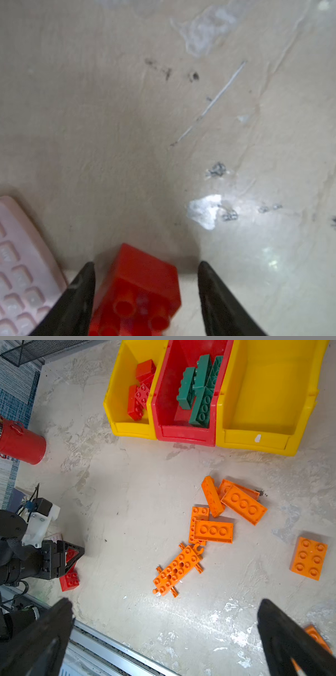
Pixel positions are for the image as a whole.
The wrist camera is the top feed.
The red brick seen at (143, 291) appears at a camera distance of 7.9 cm.
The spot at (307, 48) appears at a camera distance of 7.4 cm.
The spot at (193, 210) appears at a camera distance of 9.1 cm.
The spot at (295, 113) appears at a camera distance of 8.1 cm.
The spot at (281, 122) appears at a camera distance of 8.2 cm.
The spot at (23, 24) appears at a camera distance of 6.2 cm.
